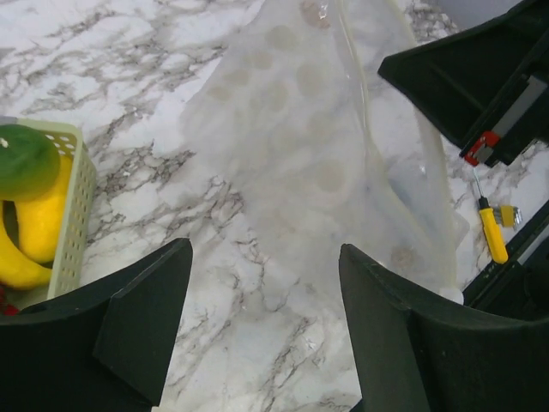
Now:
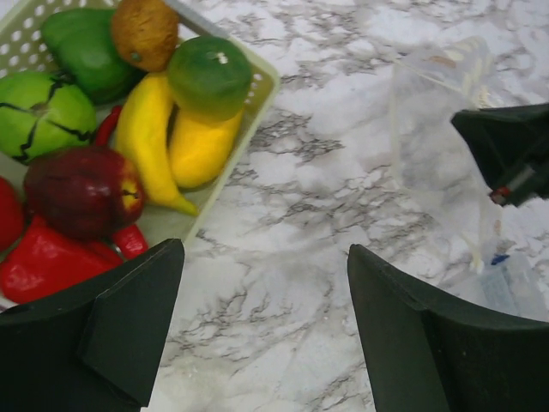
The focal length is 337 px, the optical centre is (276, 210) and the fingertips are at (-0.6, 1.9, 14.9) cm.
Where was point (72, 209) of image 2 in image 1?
out of view
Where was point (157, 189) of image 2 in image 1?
[12, 275]
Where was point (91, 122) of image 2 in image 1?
out of view
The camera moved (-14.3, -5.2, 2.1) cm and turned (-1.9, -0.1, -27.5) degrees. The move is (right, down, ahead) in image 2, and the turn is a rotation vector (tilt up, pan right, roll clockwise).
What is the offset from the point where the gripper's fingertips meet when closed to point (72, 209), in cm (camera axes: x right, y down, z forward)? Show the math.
Match in image 1: out of view, so can't triangulate
Depth: about 24.0 cm
Right of the camera: about -14.7 cm
Down from the camera: about 0.0 cm
From the fingertips = (right, down, depth) - fingertips = (-14.7, 0.0, 24.0) - (-0.6, 1.9, 14.9) = (-14.1, -1.9, 9.1) cm
Between the fingers? no
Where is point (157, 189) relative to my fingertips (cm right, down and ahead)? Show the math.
Match in image 1: (12, 275)
Lens distortion: small
With the camera's turn undone = (12, 275) rotated by (1.9, 0.1, 27.5) degrees = (15, 135)
Disparity in x = 15 - 157 = -142 px
Pixels from centre = 15 - 276 = -261 px
Depth = (focal length * move right - pixels from centre * move ahead) / disparity = (337 * (-14.3) - (-261) * 2.1) / (-142) = (-4819.1 - (-548.1)) / (-142) = -4271 / (-142) = 30.1 cm
Right of the camera = (x - centre x) * depth / focal length = (157 - 276) * 30.1 / 337 = -10.6 cm
Down from the camera = (y - centre y) * depth / focal length = (189 - 210) * 30.1 / 337 = -1.9 cm
From the fingertips = (right, down, depth) - fingertips = (-10.6, -1.9, 30.1) - (-0.6, 1.9, 14.9) = (-10.0, -3.8, 15.2) cm
Between the fingers? no
